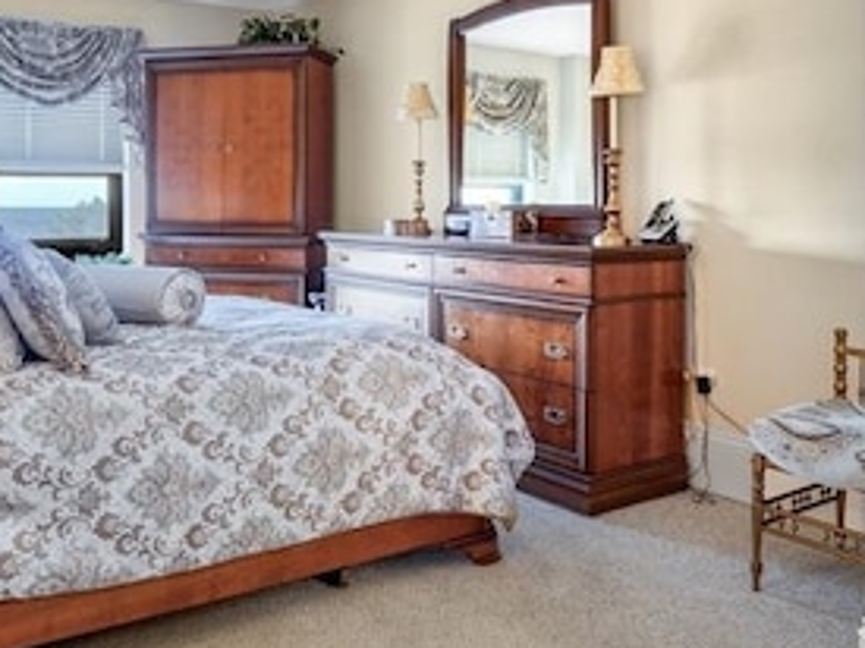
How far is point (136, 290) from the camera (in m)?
2.81
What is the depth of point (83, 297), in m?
2.50
